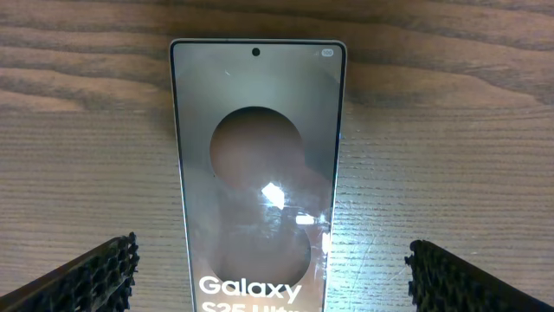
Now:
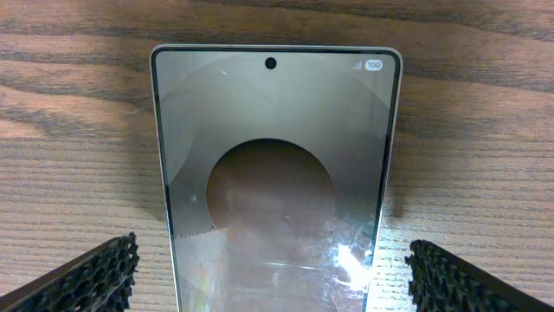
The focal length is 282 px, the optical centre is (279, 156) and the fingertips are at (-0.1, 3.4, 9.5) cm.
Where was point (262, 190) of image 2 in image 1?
[252, 147]
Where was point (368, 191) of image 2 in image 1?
[327, 145]
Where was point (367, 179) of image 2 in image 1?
[326, 136]
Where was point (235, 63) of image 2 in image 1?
[230, 52]
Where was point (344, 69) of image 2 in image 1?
[307, 56]
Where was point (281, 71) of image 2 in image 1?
[263, 58]
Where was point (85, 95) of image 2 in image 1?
[116, 78]
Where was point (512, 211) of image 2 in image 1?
[436, 162]
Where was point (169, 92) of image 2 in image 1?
[182, 74]
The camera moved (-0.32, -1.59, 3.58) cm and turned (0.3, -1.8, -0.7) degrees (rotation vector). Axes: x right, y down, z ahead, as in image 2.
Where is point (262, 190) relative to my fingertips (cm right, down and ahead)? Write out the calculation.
In image 1: (252, 147)
Lens distortion: small
With the camera's turn undone = (252, 147) rotated by (-0.3, 1.8, 0.7) degrees = (261, 148)
Parallax in y = 148 - 190 = -42 px
Pixels from centre = 148 - 156 = -8 px
Depth = (focal length * move down - pixels from centre * move ahead) / parallax = (282 * (-1.59) - (-8) * 3.58) / (-42) = (-448.38 - (-28.64)) / (-42) = -419.74 / (-42) = 10.0 cm
Right of the camera = (x - centre x) * depth / focal length = (262 - 279) * 10.0 / 282 = -0.6 cm
Down from the camera = (y - centre y) * depth / focal length = (190 - 156) * 10.0 / 282 = 1.2 cm
Offset = (right, down, depth) - fingertips = (-0.6, 1.2, 10.0) - (-0.1, 3.4, 9.5) = (-0.5, -2.2, 0.5) cm
If I closed now, would that point be between the fingertips? maybe
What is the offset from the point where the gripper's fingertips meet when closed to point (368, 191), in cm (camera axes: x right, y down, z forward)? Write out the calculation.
In image 1: (327, 145)
Lens distortion: small
With the camera's turn undone = (327, 145) rotated by (-0.3, 1.8, 0.7) degrees = (336, 147)
Parallax in y = 147 - 191 = -44 px
Pixels from centre = 147 - 156 = -9 px
Depth = (focal length * move down - pixels from centre * move ahead) / parallax = (282 * (-1.59) - (-9) * 3.58) / (-44) = (-448.38 - (-32.22)) / (-44) = -416.16 / (-44) = 9.5 cm
Right of the camera = (x - centre x) * depth / focal length = (368 - 279) * 9.5 / 282 = 3.0 cm
Down from the camera = (y - centre y) * depth / focal length = (191 - 156) * 9.5 / 282 = 1.2 cm
Offset = (right, down, depth) - fingertips = (3.0, 1.2, 9.5) - (-0.1, 3.4, 9.5) = (3.1, -2.2, 0.0) cm
If I closed now, would that point be between the fingertips? no
